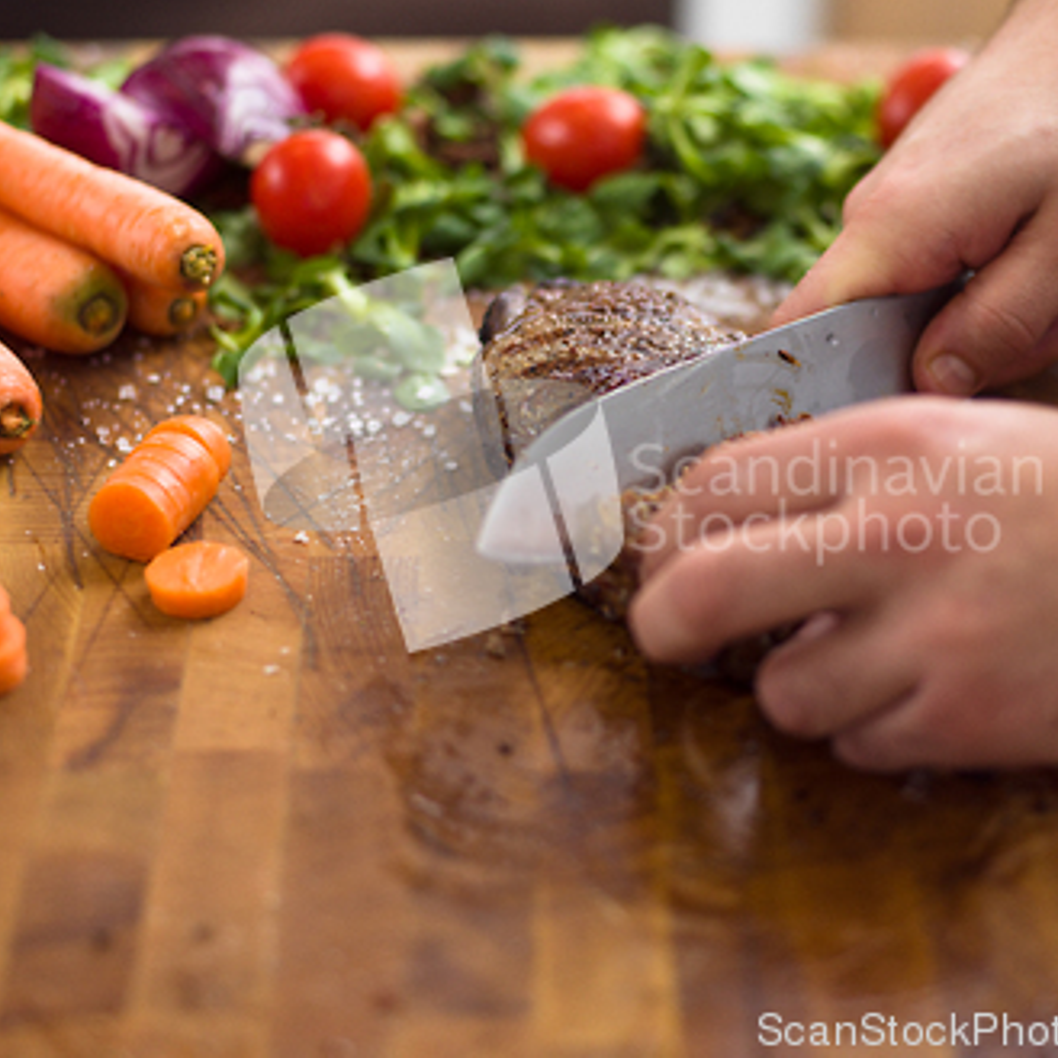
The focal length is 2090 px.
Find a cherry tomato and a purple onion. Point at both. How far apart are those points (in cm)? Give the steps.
Cherry tomato: pixel (313, 191), depth: about 61.4 cm
Purple onion: pixel (120, 133), depth: about 61.7 cm
Gap in the image plane: about 6.0 cm
Depth gap = 61.7 - 61.4 = 0.3 cm
Straight-line distance = sqrt(gap in the image plane^2 + depth gap^2) = sqrt(6.0^2 + 0.3^2) = 6.0 cm
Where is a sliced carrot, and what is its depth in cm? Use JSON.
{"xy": [159, 490], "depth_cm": 50.7}
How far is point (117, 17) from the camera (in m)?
0.791
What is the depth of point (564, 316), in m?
0.533
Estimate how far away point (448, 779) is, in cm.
46.4
